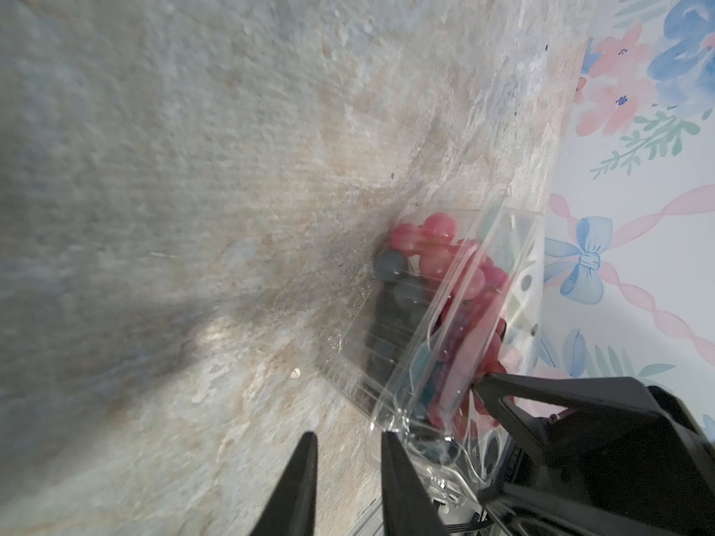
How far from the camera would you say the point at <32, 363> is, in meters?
0.072
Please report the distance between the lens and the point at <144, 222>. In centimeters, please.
8.4
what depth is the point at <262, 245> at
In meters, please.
0.114
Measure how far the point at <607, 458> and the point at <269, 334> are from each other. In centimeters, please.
16.5
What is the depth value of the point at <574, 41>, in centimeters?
39.0
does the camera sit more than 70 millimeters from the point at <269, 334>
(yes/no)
Yes.
